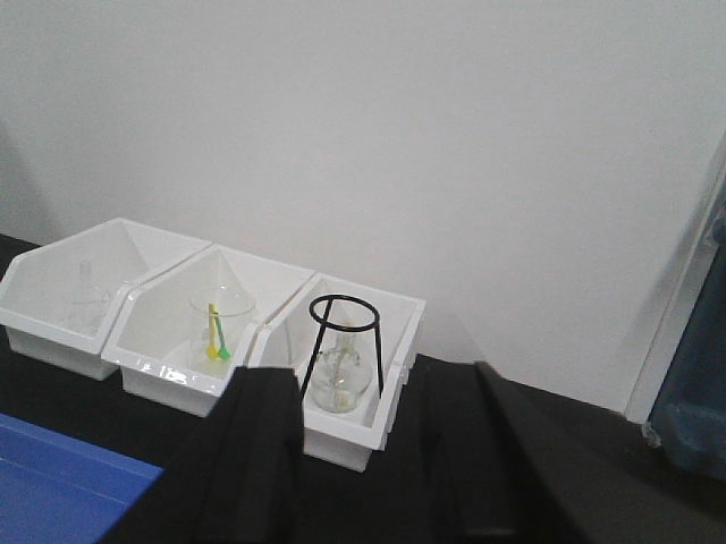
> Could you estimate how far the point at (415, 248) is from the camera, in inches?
30.0 in
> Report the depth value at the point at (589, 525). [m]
0.064 m
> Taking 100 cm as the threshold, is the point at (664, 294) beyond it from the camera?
No
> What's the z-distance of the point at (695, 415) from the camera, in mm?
676 mm
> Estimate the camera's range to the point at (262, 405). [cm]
9.9 cm
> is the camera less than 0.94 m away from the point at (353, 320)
Yes
